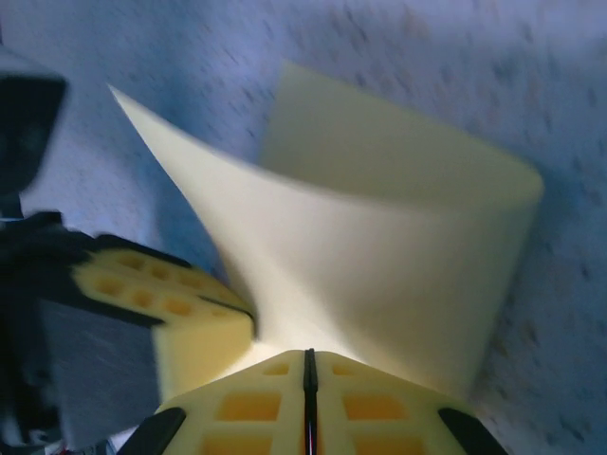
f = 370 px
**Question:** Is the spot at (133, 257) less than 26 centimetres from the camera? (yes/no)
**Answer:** yes

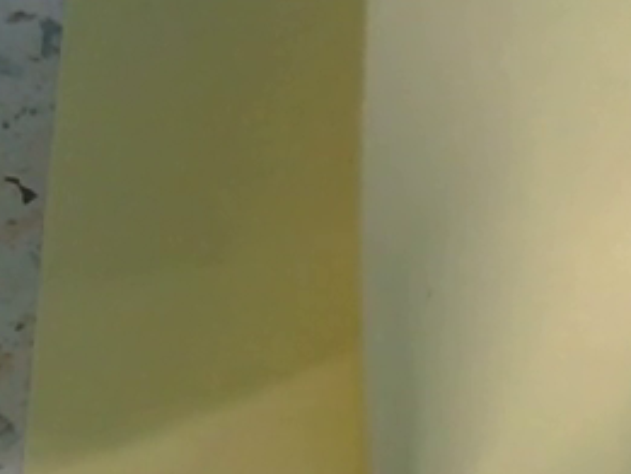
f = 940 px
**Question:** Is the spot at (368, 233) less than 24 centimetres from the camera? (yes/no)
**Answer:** yes

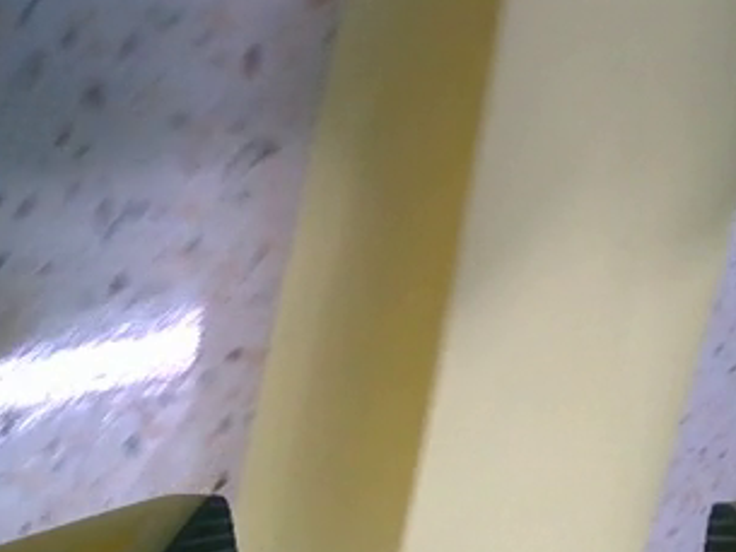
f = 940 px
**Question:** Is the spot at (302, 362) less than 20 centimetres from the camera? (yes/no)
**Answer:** yes

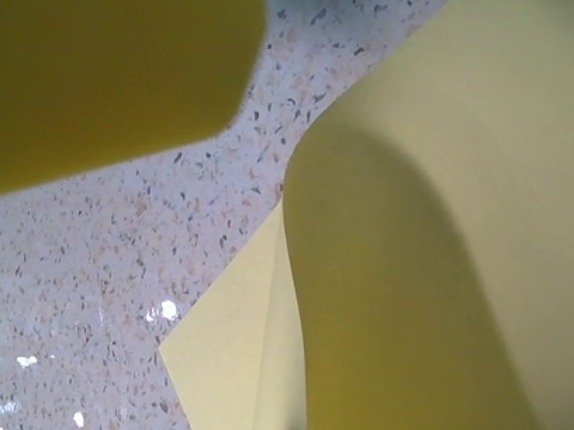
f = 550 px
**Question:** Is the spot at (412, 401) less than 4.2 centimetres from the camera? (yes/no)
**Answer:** no

